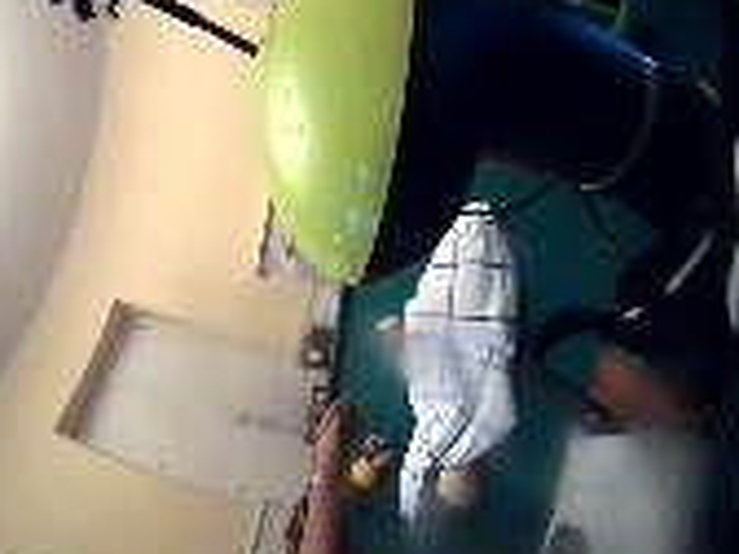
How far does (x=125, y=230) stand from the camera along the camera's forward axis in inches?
107.15

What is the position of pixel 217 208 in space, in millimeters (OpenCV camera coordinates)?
(-1354, -593, 2817)

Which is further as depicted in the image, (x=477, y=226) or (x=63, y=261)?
(x=63, y=261)

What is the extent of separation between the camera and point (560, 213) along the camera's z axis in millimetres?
305

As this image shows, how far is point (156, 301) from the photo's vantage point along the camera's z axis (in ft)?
9.21

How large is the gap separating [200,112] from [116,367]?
8.356 ft

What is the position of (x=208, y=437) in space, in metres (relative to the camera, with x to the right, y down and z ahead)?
(-1.158, 1.304, 2.370)

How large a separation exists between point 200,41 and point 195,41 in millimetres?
52

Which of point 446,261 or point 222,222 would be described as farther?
point 222,222

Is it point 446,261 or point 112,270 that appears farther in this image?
point 112,270

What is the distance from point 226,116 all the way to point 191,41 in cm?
101.2

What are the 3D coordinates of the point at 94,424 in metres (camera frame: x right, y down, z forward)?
(-2.122, 1.354, 2.142)

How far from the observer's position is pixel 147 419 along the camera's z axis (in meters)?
2.31

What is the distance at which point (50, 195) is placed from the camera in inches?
99.68

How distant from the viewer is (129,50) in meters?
2.50

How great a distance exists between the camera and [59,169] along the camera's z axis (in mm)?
2510

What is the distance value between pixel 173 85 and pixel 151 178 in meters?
1.00

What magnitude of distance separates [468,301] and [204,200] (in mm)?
2995

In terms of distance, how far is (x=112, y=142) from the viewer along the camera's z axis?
102.74 inches

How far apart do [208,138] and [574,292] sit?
10.608ft

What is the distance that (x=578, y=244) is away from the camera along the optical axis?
27.8cm
